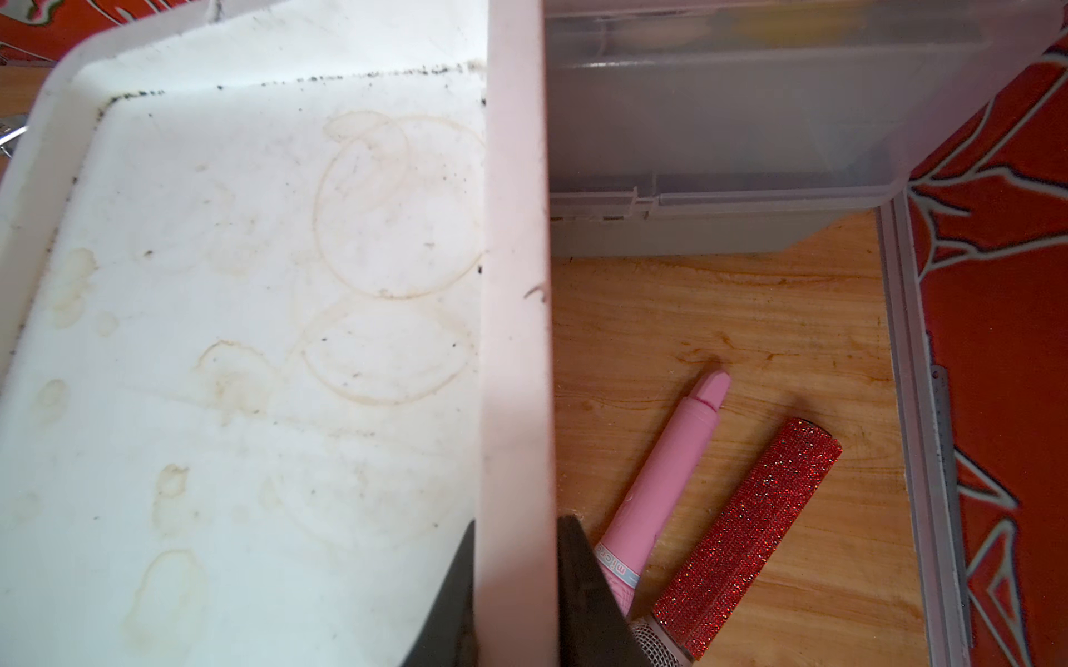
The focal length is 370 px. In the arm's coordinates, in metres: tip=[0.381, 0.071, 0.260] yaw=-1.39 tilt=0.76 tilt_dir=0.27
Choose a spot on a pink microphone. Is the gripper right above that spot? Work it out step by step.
Pink microphone: pixel (639, 519)
Going straight down, the gripper lands at: (528, 539)
Offset right in the image ≈ 0.068 m
Offset up in the image ≈ -0.029 m (as if seen from straight overhead; perspective puts the point's pixel above the landing spot)
Image right, in the arm's axes = (cos(yaw), sin(yaw)) = (cos(-1.39), sin(-1.39)) = (0.180, -0.984)
Image up, in the arm's axes = (-sin(yaw), cos(yaw)) = (0.984, 0.180)
Move = offset right * image right + offset up * image up = 0.068 * (0.180, -0.984) + (-0.029) * (0.984, 0.180) = (-0.016, -0.072) m
Target = tip + move = (0.381, 0.071) + (-0.016, -0.072) = (0.365, -0.001) m
Distance to move = sqrt((-0.016)^2 + (-0.072)^2) = 0.074 m
Lined up (within 0.02 m)? 0.074 >= 0.02, so no
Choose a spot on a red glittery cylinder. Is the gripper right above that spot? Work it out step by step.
Red glittery cylinder: pixel (706, 589)
Going straight down, the gripper lands at: (528, 539)
Offset right in the image ≈ 0.111 m
Offset up in the image ≈ -0.070 m
Image right, in the arm's axes = (cos(yaw), sin(yaw)) = (cos(-1.39), sin(-1.39)) = (0.180, -0.984)
Image up, in the arm's axes = (-sin(yaw), cos(yaw)) = (0.984, 0.180)
Move = offset right * image right + offset up * image up = 0.111 * (0.180, -0.984) + (-0.070) * (0.984, 0.180) = (-0.049, -0.122) m
Target = tip + move = (0.381, 0.071) + (-0.049, -0.122) = (0.332, -0.051) m
Distance to move = sqrt((-0.049)^2 + (-0.122)^2) = 0.131 m
Lined up (within 0.02 m)? 0.131 >= 0.02, so no
